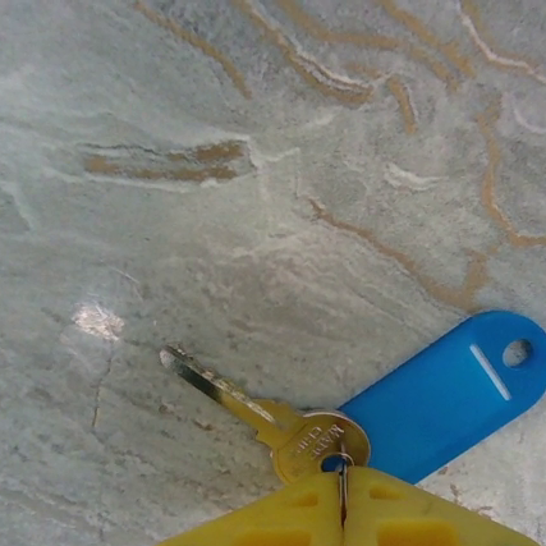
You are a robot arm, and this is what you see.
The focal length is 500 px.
A ruler laid along the blue plastic tag would read about 3.8 cm.
